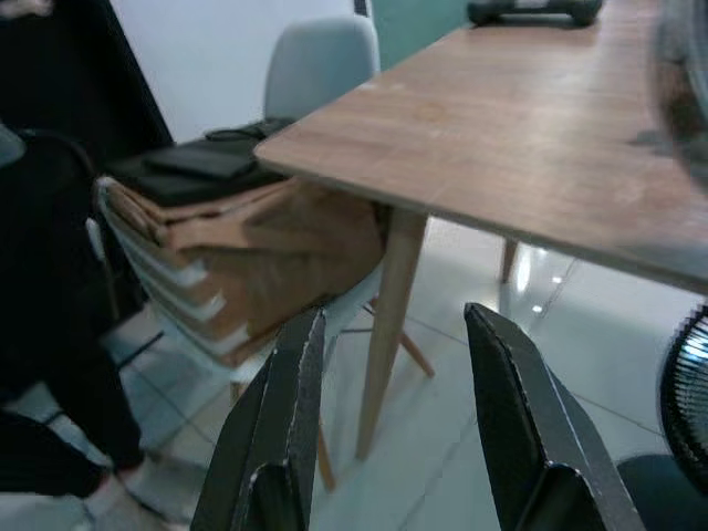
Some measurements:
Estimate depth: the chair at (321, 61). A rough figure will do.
34 inches
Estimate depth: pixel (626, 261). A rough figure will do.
13 inches
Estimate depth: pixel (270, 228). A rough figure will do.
27 inches
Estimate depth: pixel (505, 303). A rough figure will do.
54 inches
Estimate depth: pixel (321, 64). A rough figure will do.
34 inches
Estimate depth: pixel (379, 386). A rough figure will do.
34 inches
